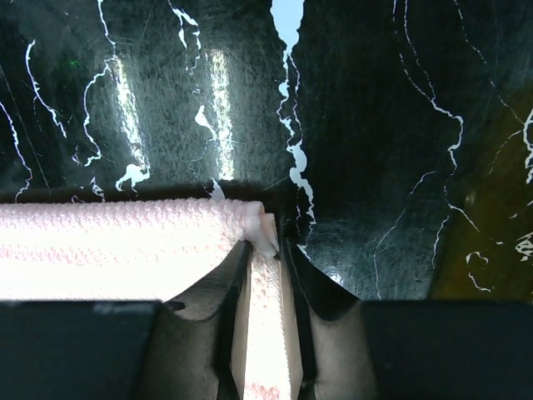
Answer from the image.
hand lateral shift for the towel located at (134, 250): 6.5 cm to the left.
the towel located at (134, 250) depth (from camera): 16.1 cm.
